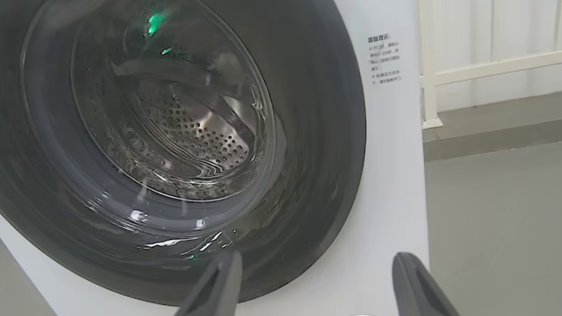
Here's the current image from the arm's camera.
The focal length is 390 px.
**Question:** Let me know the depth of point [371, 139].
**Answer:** 43.9 centimetres

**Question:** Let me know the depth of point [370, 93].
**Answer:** 42.1 centimetres

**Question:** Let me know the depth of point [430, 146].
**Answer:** 125.0 centimetres

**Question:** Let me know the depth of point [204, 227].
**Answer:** 52.5 centimetres

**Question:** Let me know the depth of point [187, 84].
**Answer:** 48.4 centimetres

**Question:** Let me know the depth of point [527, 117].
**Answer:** 123.6 centimetres

